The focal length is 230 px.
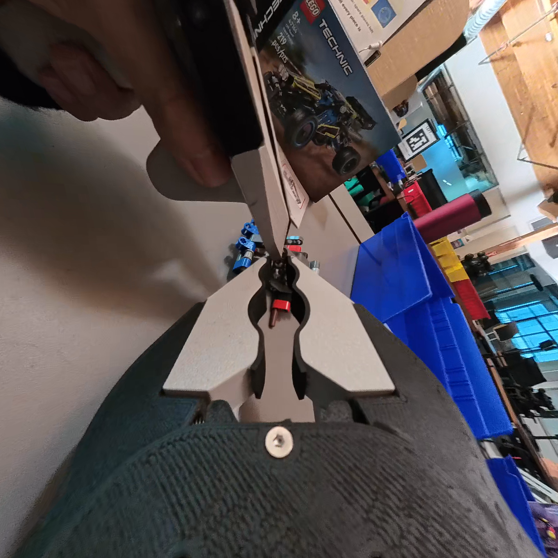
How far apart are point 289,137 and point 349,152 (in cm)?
8.7

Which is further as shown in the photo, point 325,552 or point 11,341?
point 11,341

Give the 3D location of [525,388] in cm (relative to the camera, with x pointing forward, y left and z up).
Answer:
(225.3, -237.3, -105.3)

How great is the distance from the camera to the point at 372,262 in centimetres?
37.8

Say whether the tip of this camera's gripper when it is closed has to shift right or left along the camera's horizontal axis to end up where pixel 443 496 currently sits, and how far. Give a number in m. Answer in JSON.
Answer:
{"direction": "right", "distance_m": 0.030}

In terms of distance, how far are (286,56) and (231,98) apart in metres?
0.291

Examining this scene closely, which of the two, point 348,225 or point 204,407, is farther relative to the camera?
point 348,225

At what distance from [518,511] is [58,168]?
0.596 m

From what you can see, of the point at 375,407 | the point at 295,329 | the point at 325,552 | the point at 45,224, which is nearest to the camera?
the point at 325,552

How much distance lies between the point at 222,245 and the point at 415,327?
0.441 metres

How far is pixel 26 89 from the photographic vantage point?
0.338 ft

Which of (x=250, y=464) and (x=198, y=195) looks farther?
(x=198, y=195)

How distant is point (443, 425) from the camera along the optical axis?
0.184ft

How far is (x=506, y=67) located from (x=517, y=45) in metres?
0.451

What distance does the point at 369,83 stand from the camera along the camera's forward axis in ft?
0.909

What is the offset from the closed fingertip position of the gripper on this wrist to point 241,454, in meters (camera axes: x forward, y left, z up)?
(-0.105, 0.008, -0.050)

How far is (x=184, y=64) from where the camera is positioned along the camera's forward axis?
0.078 metres

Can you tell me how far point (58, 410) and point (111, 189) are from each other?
0.384 feet

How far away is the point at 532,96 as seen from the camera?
4.452m

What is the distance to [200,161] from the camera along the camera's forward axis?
9.4cm

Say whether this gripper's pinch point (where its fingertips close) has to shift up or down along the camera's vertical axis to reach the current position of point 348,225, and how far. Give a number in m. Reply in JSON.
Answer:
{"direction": "up", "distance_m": 0.097}

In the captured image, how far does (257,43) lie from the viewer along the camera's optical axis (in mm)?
280

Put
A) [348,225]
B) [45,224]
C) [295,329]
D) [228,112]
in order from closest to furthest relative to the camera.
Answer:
[228,112]
[45,224]
[295,329]
[348,225]

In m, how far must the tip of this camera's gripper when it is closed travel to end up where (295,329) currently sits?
0.090

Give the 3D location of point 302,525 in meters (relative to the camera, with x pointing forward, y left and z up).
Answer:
(0.039, -0.004, -0.041)

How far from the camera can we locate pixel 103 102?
0.337 ft

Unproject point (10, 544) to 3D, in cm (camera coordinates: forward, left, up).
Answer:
(7.1, 8.1, -8.0)
